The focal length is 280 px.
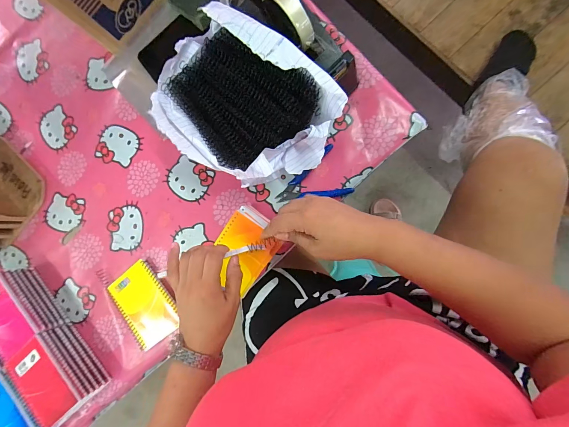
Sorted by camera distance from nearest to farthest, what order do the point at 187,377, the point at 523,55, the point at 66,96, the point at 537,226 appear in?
the point at 187,377 → the point at 537,226 → the point at 66,96 → the point at 523,55

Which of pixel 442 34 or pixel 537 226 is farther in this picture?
pixel 442 34

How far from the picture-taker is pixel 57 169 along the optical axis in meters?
0.550

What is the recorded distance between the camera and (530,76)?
0.720 m

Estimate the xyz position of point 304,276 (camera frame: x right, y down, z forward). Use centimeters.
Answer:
(3.8, 11.9, 53.6)

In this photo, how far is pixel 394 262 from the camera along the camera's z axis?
0.992 feet

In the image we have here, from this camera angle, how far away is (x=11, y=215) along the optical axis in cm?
52.2

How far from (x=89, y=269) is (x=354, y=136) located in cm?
53.1

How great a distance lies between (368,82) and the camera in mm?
449

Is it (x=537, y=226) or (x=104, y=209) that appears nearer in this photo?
(x=537, y=226)

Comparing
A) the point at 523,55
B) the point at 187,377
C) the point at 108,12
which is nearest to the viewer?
the point at 187,377

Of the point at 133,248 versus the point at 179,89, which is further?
the point at 133,248

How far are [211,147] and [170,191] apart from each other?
144 millimetres

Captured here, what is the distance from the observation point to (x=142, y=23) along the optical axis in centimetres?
50.4

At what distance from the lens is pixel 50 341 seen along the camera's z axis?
0.484 metres

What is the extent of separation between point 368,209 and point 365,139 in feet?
2.346

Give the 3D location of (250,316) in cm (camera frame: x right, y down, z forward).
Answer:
(-6.4, 19.3, 53.2)

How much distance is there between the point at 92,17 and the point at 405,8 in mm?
741

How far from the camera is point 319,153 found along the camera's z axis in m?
0.418

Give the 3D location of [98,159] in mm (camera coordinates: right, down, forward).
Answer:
(-349, -101, 533)

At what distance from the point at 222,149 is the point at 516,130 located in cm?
46.5

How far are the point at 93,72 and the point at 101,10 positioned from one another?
130 mm

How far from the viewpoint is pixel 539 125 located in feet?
1.550
